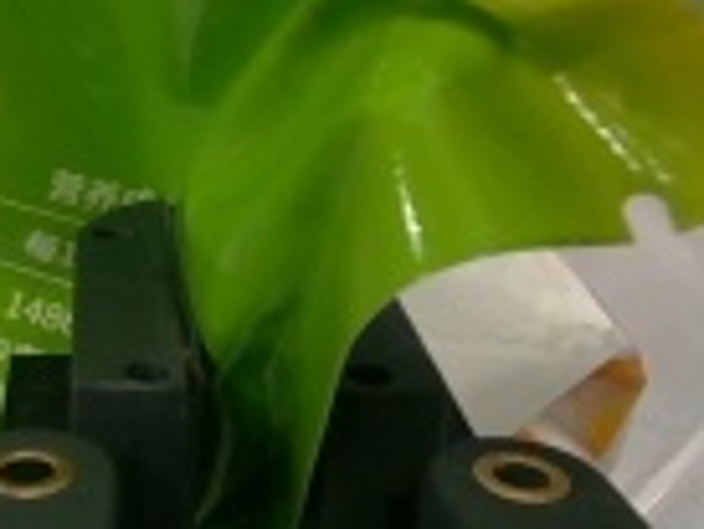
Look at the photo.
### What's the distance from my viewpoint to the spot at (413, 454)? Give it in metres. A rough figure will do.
0.08

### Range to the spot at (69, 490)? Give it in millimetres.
68

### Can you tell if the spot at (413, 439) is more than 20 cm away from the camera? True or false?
False

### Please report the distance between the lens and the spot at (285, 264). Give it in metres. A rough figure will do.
0.08

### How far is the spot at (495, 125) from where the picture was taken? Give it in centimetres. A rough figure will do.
7

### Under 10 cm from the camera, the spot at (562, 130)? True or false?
True

